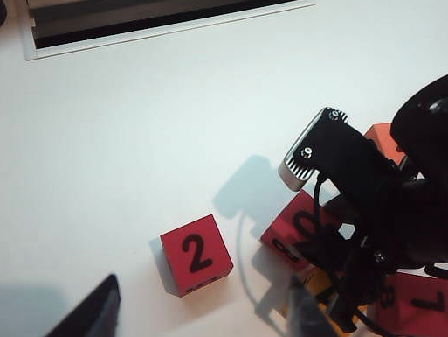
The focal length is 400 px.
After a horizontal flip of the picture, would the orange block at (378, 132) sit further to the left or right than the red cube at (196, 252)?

Left

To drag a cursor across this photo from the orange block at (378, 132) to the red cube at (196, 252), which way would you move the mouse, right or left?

Left

